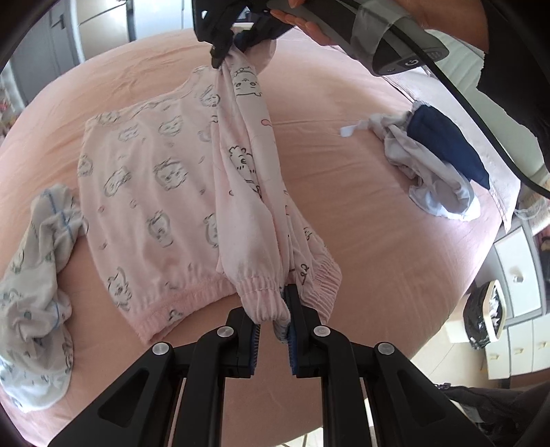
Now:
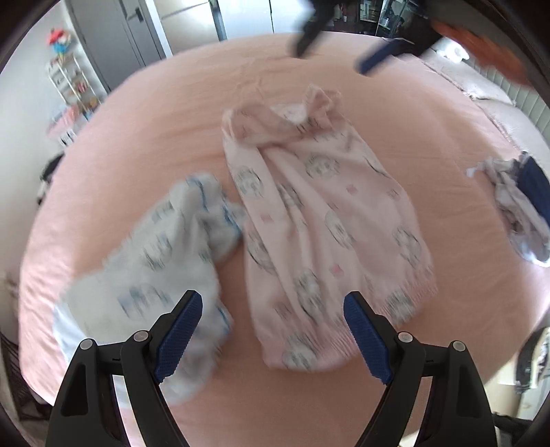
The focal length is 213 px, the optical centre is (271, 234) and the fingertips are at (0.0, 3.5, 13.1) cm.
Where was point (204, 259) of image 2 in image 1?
[48, 259]
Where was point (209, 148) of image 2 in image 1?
[75, 158]
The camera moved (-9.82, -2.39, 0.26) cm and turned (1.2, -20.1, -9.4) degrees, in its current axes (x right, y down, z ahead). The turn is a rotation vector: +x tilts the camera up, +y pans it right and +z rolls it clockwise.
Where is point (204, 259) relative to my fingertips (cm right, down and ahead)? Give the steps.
Match in image 1: (48, 259)
Lens distortion: too large to triangulate
Estimated depth ≈ 18.5 cm
Right of the camera ≈ -6.1 cm
Down from the camera ≈ 2.2 cm
From the fingertips = (right, down, depth) - fingertips = (-6.1, 2.2, 18.5) - (0.0, 3.5, 13.1) = (-6.1, -1.3, 5.4) cm
Would the fingertips close on that exact spot? no
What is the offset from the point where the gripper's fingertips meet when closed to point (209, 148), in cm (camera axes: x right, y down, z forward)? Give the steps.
Match in image 1: (75, 158)
Lens distortion: too large to triangulate
Estimated depth ≈ 28.7 cm
Right of the camera ≈ -9.2 cm
Down from the camera ≈ -12.8 cm
From the fingertips = (right, down, depth) - fingertips = (-9.2, -12.8, 28.7) - (0.0, 3.5, 13.1) = (-9.2, -16.3, 15.6) cm
Would the fingertips close on that exact spot? no
